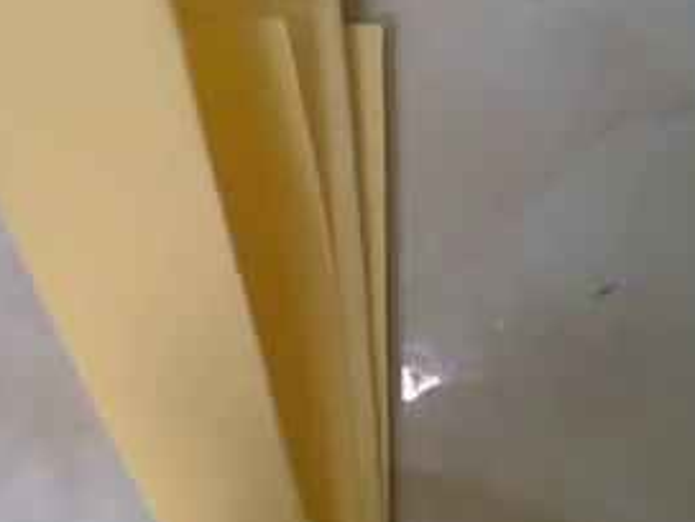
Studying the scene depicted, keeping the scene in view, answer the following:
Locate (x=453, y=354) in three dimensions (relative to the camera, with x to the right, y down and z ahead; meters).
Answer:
(0.007, 0.007, 0.073)

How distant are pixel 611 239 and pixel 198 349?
34mm

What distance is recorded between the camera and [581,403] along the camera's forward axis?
0.068 meters

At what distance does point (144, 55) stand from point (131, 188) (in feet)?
0.038

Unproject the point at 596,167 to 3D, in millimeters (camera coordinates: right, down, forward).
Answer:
(15, -6, 64)

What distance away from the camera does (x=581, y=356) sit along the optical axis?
0.222 feet

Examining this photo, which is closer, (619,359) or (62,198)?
(619,359)

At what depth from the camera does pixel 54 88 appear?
8.3 centimetres

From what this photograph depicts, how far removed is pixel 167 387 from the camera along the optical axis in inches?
3.37

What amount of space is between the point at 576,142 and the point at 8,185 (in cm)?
5.3

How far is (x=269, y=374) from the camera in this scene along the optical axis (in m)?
0.078

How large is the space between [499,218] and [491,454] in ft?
0.056

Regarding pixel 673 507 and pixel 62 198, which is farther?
pixel 62 198

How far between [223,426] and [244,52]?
0.031 m

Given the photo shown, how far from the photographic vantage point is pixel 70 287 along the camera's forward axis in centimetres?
9.0

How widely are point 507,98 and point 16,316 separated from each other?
58mm

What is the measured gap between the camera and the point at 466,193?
2.74 inches

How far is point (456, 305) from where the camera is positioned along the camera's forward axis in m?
0.072

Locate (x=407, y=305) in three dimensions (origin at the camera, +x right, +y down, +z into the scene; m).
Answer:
(0.004, 0.003, 0.074)

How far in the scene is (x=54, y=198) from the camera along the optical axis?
0.088 metres
